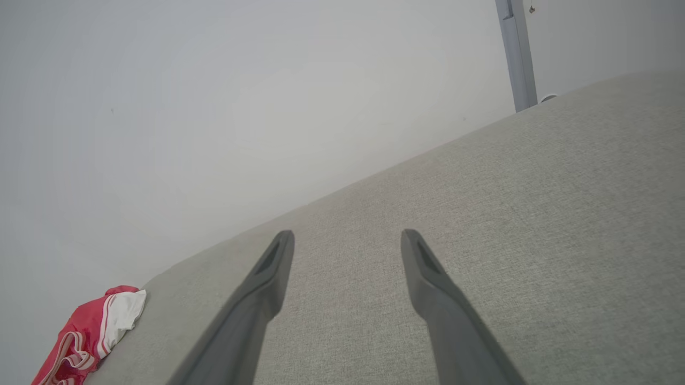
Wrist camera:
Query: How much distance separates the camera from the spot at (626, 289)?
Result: 6.2 inches.
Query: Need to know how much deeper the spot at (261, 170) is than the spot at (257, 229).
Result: 5.2 inches.
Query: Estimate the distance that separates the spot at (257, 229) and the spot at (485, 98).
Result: 21.2 inches.
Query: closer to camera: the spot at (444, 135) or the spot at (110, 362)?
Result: The spot at (110, 362).
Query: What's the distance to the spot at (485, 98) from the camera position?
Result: 21.7 inches.
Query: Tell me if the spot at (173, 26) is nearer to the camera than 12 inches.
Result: Nope.
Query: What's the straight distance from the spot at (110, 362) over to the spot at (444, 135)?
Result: 29.7 inches.
